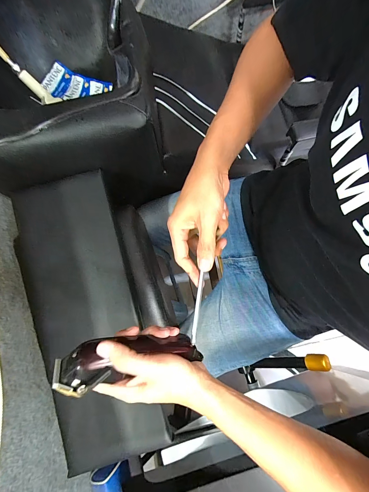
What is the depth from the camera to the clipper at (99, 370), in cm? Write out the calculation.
Edge pixels: (51, 388), (195, 345)
Physical size parallel to the image plane ~ 18.4 cm
Apparent size = sqrt((195 - 51)**2 + (388 - 345)**2) = 150 px
Focal length ~ 240 px
Depth = focal length * physical size / apparent size = 240 * 18.4 / 150 = 29.4 cm
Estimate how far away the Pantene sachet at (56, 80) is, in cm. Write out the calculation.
Edge pixels: (67, 68), (50, 94)
Physical size parallel to the image plane ~ 8.7 cm
Apparent size = sqrt((67 - 50)**2 + (94 - 68)**2) = 31 px
Depth = focal length * physical size / apparent size = 240 * 8.7 / 31 = 67.4 cm
